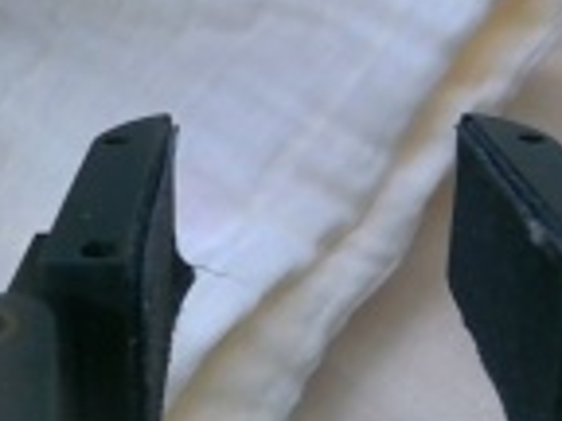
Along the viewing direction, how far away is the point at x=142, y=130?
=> 9.8 cm.
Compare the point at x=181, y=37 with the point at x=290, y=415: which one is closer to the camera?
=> The point at x=290, y=415.
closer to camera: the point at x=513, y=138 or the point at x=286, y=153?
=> The point at x=513, y=138.
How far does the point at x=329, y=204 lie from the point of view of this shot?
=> 16.1 cm.
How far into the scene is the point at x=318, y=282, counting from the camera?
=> 15.9 cm.
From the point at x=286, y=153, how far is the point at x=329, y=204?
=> 1.4 cm.
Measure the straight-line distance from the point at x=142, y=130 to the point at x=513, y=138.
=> 4.2 cm.
